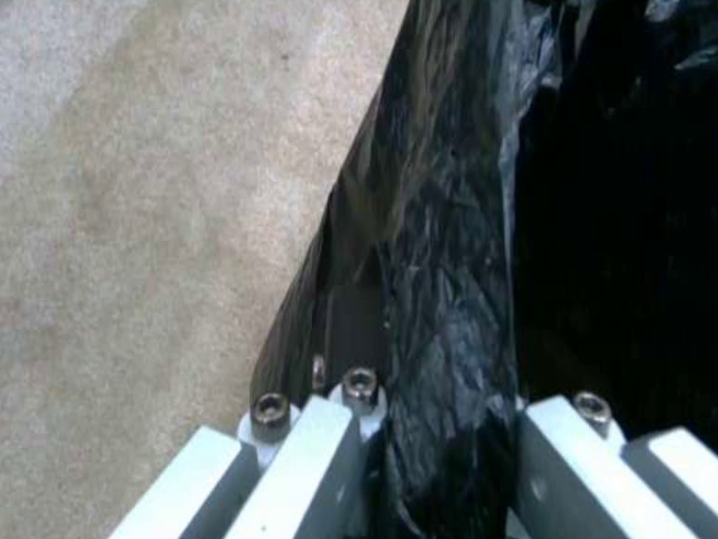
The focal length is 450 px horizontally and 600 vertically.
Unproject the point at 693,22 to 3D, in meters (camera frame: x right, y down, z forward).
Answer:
(0.125, -0.069, 0.168)

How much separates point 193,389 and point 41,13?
0.360 meters

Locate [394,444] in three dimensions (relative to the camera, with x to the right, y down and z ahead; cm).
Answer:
(0.7, 2.6, 8.8)

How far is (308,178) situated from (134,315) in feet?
0.790

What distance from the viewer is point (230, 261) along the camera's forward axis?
0.474 meters

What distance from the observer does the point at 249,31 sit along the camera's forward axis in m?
0.617

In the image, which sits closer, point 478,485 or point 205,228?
point 478,485

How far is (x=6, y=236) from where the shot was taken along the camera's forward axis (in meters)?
0.390

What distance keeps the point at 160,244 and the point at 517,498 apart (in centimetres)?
42.9

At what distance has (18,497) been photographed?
32.8 centimetres

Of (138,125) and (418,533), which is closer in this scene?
(418,533)

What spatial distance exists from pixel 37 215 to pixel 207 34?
27.6 cm

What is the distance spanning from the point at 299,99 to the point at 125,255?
0.929 feet

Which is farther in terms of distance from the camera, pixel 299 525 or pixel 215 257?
pixel 215 257

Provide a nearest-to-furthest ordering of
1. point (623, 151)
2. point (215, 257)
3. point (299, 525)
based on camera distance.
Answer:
point (299, 525), point (623, 151), point (215, 257)

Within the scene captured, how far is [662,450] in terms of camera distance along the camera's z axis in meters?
0.075

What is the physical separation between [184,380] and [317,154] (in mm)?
279

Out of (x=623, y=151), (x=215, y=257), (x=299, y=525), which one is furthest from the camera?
(x=215, y=257)

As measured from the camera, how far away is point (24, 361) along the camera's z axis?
36.1 cm

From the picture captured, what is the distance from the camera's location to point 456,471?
0.273 feet

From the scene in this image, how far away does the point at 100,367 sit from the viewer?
0.383 metres

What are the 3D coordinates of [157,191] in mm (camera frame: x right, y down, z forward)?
(-210, -61, 468)

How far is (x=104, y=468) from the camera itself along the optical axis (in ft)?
1.172
